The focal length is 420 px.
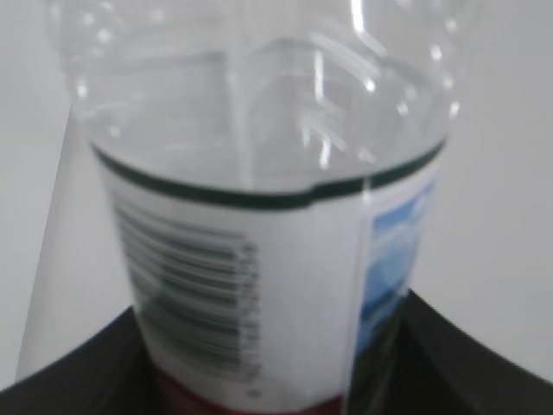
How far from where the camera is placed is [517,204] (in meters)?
0.25

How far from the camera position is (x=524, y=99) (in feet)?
0.84

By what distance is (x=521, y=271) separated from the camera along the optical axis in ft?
0.78

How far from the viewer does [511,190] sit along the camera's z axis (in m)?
0.25

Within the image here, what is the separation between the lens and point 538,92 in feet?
0.84

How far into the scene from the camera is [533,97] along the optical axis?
256 millimetres

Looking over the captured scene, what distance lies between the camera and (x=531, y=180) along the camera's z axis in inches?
9.75

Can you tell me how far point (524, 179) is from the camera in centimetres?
24.9

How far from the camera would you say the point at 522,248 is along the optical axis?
0.790ft
